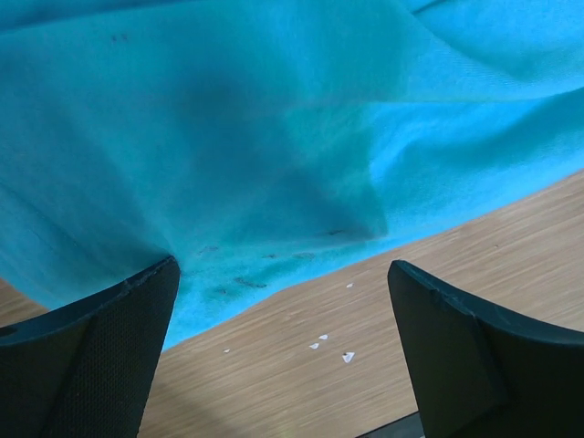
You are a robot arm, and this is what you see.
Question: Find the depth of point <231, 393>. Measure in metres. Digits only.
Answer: 0.251

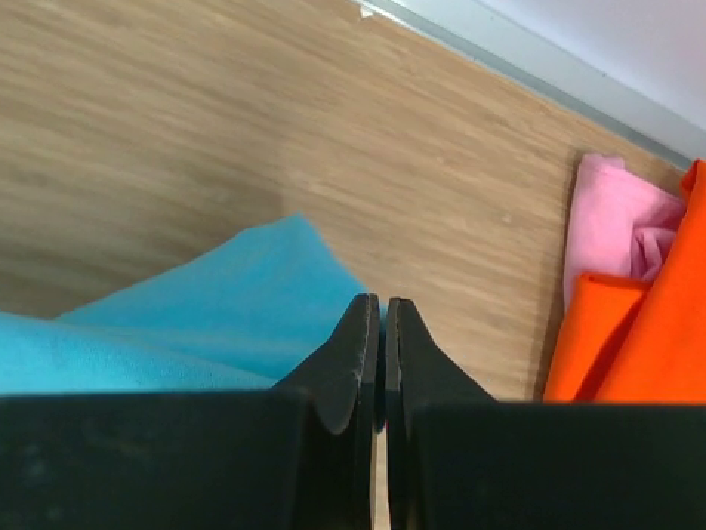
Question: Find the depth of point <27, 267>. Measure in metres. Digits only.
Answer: 0.226

